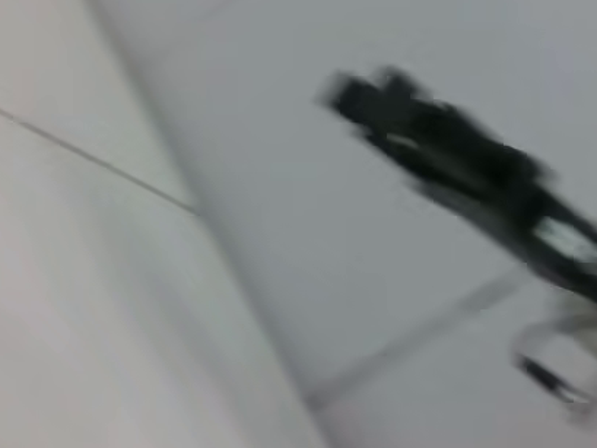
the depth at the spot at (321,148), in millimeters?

776

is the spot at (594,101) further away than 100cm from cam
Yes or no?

no

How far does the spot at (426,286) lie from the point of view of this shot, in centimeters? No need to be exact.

74

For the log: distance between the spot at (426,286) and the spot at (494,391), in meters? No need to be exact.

0.10

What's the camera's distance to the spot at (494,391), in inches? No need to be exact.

28

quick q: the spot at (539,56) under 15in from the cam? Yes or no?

no

